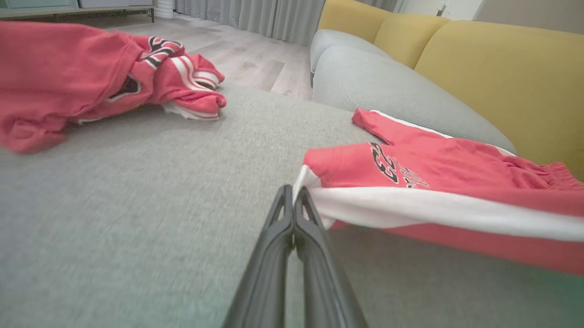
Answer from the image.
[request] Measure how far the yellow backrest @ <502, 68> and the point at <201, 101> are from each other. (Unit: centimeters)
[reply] Approx. 108.1 centimeters
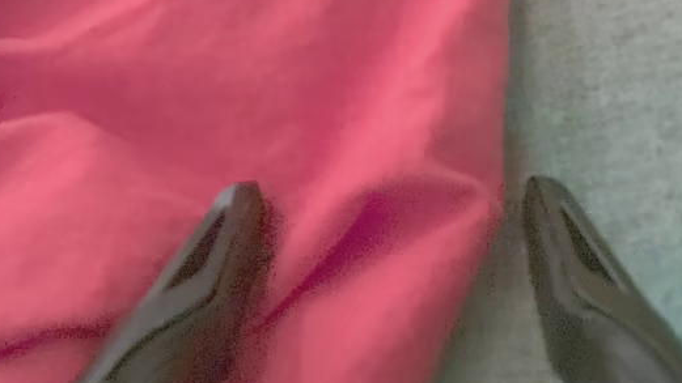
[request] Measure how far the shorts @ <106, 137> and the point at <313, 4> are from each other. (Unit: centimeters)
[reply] Approx. 4.1 centimeters
